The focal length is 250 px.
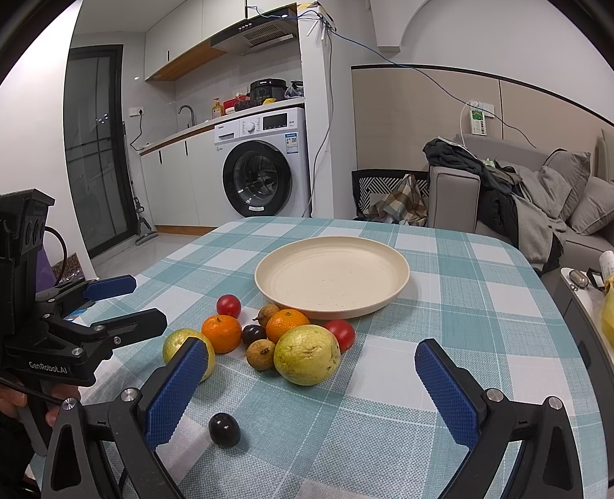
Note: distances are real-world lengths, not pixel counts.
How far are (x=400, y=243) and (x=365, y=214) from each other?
136.6 centimetres

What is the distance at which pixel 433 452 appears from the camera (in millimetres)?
111

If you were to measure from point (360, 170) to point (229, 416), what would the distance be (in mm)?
1680

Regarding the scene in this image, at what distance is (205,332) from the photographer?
0.213 meters

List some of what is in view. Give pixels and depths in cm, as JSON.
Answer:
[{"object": "empty cream plate", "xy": [333, 275], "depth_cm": 33.9}]

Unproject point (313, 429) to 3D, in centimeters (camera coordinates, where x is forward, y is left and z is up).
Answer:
(14.6, -0.4, -12.7)

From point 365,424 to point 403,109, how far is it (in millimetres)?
1745

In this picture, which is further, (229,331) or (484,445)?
(229,331)

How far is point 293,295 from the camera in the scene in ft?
0.999

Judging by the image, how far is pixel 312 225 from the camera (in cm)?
55.9

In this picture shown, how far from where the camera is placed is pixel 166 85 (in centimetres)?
195.5

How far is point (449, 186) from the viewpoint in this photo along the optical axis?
83.3cm

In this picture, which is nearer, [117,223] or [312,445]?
[312,445]

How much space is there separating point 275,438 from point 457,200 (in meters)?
0.985

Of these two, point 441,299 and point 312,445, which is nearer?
point 312,445

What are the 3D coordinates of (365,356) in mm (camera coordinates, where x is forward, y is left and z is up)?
(209, -53, -96)

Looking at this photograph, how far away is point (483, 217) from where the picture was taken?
0.822m

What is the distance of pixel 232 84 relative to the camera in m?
1.814
